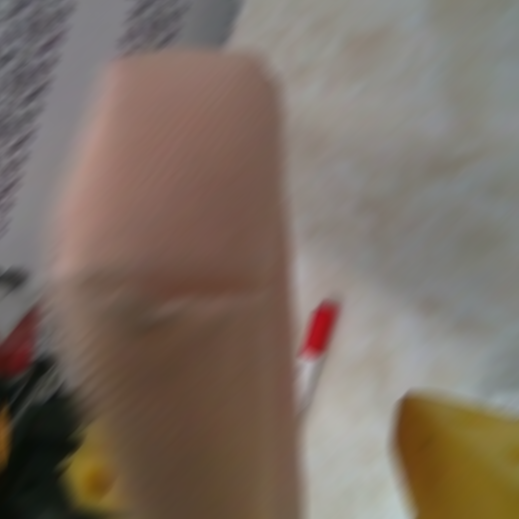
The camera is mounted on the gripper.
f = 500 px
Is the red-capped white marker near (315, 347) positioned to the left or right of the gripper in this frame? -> right
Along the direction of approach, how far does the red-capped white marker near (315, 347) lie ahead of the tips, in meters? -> 0.232
